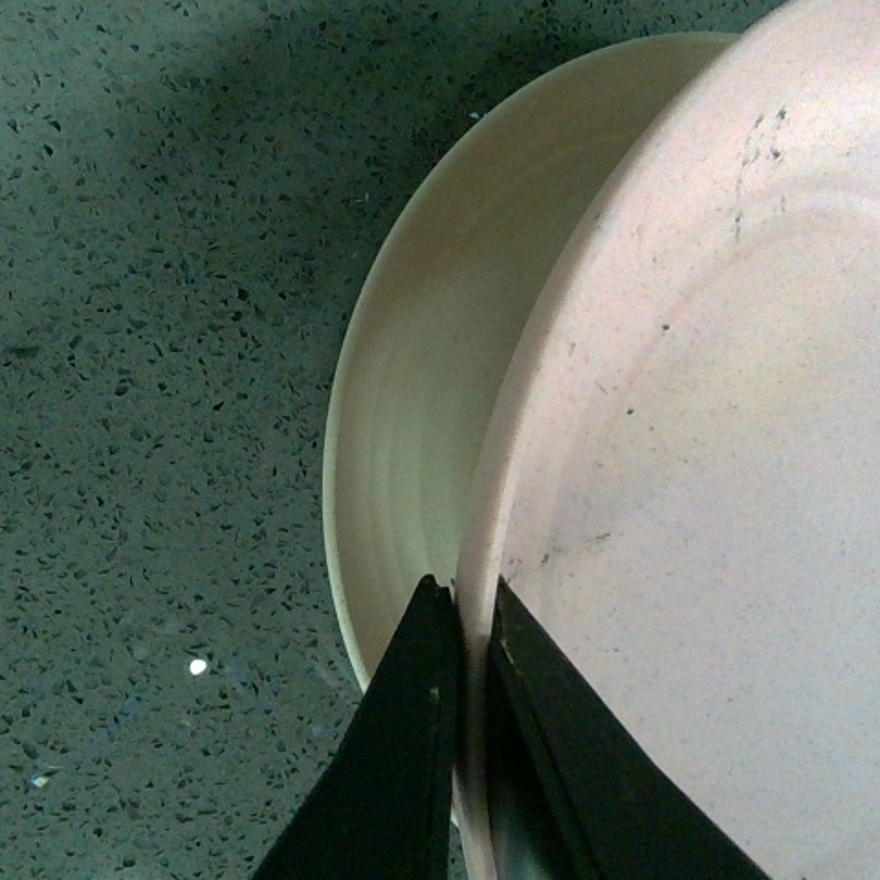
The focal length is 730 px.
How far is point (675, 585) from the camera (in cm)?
13.1
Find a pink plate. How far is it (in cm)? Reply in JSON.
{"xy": [739, 459], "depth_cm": 13.5}
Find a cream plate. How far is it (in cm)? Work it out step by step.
Location: (420, 402)
Endpoints: (330, 581), (605, 48)
Apparent size = √((605 − 330)² + (581 − 48)²) = 600 px
Actual size ≈ 13.4 cm
Distance = focal length × actual size / apparent size = 730 × 13.4 / 600 = 16.3 cm
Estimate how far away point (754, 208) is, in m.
0.128
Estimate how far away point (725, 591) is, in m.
0.136
